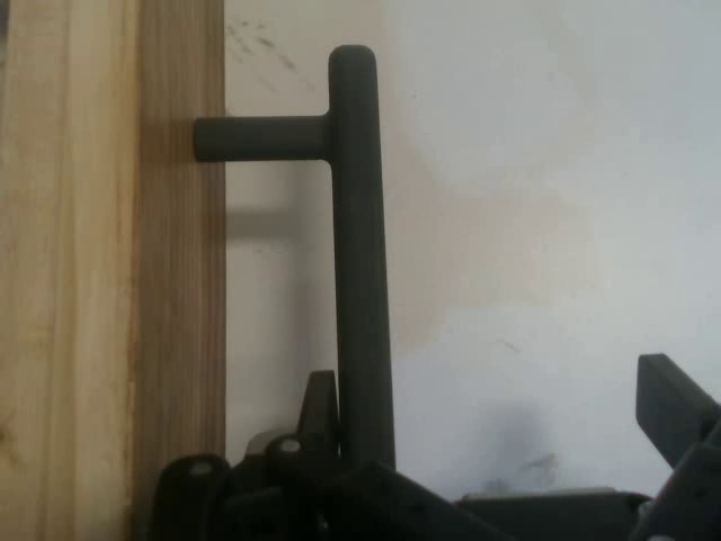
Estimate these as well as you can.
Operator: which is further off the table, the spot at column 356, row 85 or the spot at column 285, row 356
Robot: The spot at column 356, row 85
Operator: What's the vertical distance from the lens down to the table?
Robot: 0.26 metres
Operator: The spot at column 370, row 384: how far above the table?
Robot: 0.09 metres
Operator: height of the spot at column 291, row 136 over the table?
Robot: 0.08 metres
